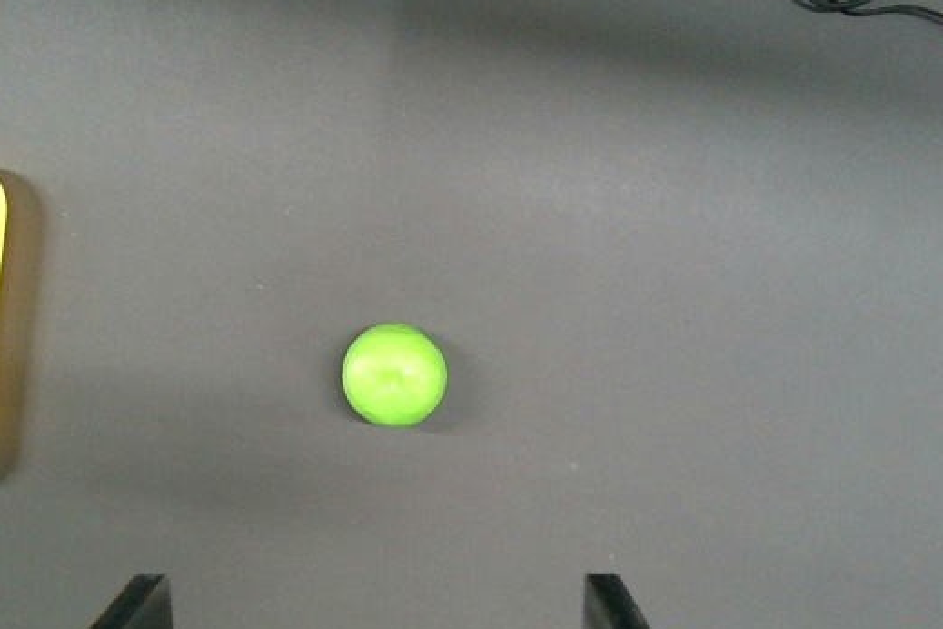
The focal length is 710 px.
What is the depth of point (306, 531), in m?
0.59
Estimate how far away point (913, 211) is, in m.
0.53
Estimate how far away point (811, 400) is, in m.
0.56
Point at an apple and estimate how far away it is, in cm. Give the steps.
Location: (397, 377)
Opposite edges: (342, 375), (447, 375)
Apparent size = 447 − 342 = 105 px
True size ≈ 7.6 cm
Distance from the camera = focal length × true size ÷ apparent size = 710 × 7.6 ÷ 105 = 51.4 cm
